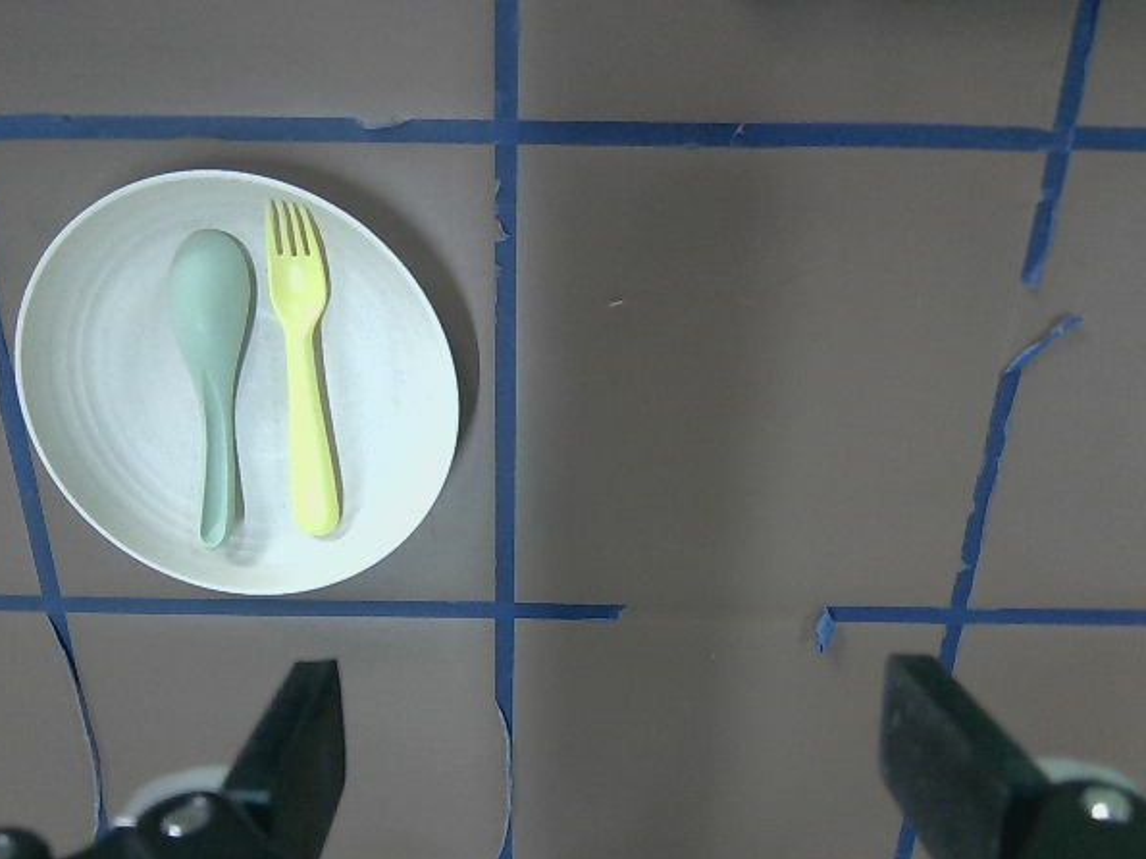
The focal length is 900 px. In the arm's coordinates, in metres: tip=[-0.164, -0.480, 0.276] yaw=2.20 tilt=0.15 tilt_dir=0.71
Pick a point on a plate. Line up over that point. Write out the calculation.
Plate: at (108, 399)
Where the gripper would land: (574, 332)
Offset right in the picture ≈ -0.220 m
Offset up in the picture ≈ -0.028 m
Picture right, in the arm's axes = (cos(yaw), sin(yaw)) = (cos(2.20), sin(2.20)) = (-0.589, 0.808)
Picture up, in the arm's axes = (-sin(yaw), cos(yaw)) = (-0.808, -0.589)
Move = offset right * picture right + offset up * picture up = -0.220 * (-0.589, 0.808) + (-0.028) * (-0.808, -0.589) = (0.152, -0.161) m
Target = tip + move = (-0.164, -0.480) + (0.152, -0.161) = (-0.012, -0.641) m
Distance to move = sqrt(0.152^2 + (-0.161)^2) = 0.221 m
Lined up before the move (within 0.02 m)? 0.221 >= 0.02, so no
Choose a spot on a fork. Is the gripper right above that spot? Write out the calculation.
Fork: at (291, 235)
Where the gripper would land: (574, 332)
Offset right in the picture ≈ -0.123 m
Offset up in the picture ≈ 0.047 m
Picture right, in the arm's axes = (cos(yaw), sin(yaw)) = (cos(2.20), sin(2.20)) = (-0.589, 0.808)
Picture up, in the arm's axes = (-sin(yaw), cos(yaw)) = (-0.808, -0.589)
Move = offset right * picture right + offset up * picture up = -0.123 * (-0.589, 0.808) + 0.047 * (-0.808, -0.589) = (0.034, -0.127) m
Target = tip + move = (-0.164, -0.480) + (0.034, -0.127) = (-0.130, -0.607) m
Distance to move = sqrt(0.034^2 + (-0.127)^2) = 0.131 m
Lined up (within 0.02 m)? 0.131 >= 0.02, so no
